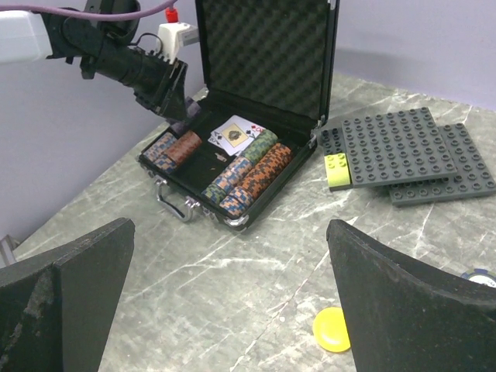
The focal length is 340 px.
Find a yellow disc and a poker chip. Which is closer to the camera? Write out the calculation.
Yellow disc: at (330, 329), depth ~ 39.3 cm
Poker chip: at (166, 141), depth ~ 65.9 cm
Depths: 39.3 < 65.9
Closer: yellow disc
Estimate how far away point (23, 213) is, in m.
0.703
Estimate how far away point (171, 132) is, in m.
0.683
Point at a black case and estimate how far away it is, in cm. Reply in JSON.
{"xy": [266, 38], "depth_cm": 56.5}
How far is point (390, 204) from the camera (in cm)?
47.2
